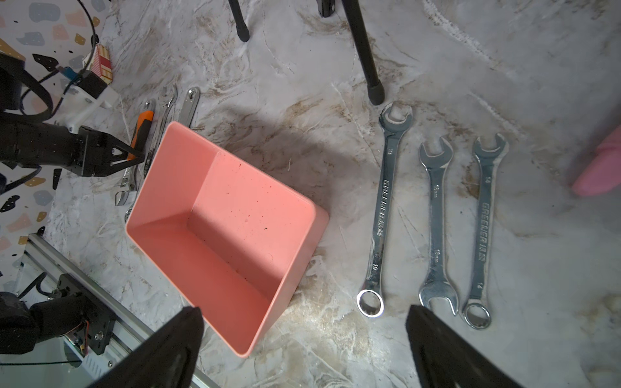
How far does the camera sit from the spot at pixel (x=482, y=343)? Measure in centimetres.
Approx. 20.6 cm.
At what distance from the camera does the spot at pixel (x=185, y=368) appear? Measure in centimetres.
Approx. 8.4 cm.
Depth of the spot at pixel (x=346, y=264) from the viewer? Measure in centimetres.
Approx. 26.1 cm.
